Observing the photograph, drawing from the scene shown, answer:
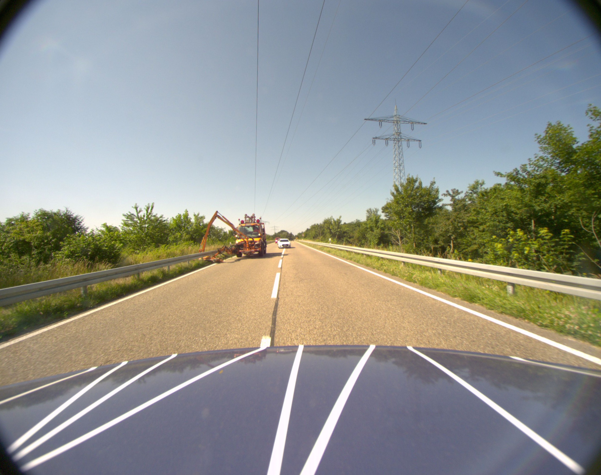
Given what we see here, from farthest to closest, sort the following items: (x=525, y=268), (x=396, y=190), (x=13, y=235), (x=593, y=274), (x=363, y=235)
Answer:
(x=363, y=235) > (x=396, y=190) > (x=13, y=235) > (x=593, y=274) > (x=525, y=268)

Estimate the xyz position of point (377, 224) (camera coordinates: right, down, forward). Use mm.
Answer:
(10852, -2227, 30359)

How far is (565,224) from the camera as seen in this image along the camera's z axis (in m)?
8.21

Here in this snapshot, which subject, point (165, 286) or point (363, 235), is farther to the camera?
point (363, 235)

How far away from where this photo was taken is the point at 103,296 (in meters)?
5.82

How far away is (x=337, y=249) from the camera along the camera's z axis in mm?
18316

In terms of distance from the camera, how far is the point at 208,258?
49.8ft

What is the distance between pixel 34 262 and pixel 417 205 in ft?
94.6

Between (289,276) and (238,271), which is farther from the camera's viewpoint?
(238,271)

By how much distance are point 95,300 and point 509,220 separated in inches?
601

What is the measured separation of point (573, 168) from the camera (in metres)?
8.19

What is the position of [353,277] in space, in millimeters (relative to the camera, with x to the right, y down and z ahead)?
(2054, 1473, 8316)

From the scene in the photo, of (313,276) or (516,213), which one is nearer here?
(313,276)

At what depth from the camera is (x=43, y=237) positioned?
1355cm

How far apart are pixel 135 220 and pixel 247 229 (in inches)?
462

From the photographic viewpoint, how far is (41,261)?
46.0ft

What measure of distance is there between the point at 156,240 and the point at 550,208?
1058 inches

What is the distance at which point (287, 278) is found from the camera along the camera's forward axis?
8.67 m

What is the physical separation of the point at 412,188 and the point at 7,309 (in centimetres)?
2331

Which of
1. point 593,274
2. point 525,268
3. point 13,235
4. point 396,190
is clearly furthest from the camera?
point 396,190

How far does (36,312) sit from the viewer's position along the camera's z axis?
14.9 feet

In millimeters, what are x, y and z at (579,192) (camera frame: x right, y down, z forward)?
(9880, -1696, 7501)

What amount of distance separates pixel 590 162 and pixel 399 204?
1517 centimetres
